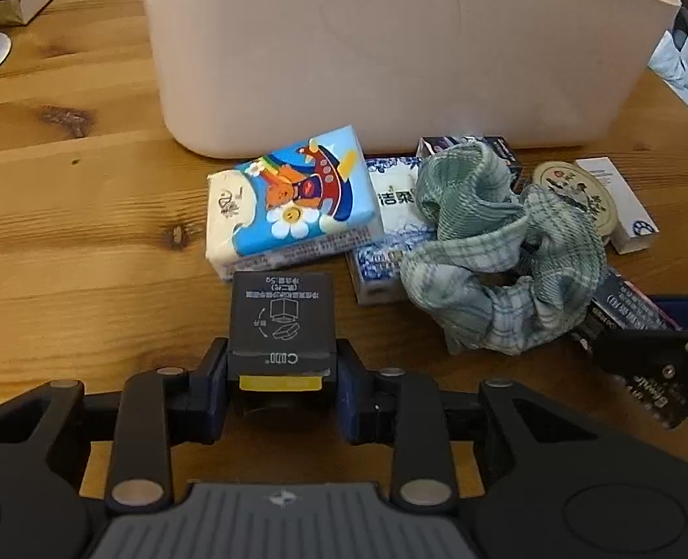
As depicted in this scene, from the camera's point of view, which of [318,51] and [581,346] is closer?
[318,51]

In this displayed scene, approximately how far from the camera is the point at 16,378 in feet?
0.493

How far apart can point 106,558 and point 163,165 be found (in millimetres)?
205

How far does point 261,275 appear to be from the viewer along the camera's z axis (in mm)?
148

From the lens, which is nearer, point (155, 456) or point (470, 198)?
point (155, 456)

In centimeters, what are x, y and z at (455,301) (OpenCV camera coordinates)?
(3.8, 0.8, 16.3)

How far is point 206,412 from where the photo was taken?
10.4 cm

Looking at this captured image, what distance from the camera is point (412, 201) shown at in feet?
0.664

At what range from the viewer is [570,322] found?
0.178 metres

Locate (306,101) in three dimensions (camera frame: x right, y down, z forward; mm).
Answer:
(-15, -74, 196)

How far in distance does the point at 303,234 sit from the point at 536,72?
0.460 feet

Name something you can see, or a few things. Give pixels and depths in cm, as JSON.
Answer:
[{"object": "small black box", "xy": [282, 322], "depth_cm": 13.9}, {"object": "beige bin", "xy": [381, 33], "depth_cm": 17.1}, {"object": "colourful tissue pack", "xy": [292, 201], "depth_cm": 17.5}]

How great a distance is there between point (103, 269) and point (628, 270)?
25.9cm

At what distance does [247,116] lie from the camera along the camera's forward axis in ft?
0.650

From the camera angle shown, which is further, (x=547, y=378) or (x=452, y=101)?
(x=452, y=101)

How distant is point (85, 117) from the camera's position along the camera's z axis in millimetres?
233

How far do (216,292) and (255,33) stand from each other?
0.101m

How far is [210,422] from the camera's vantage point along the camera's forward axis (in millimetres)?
105
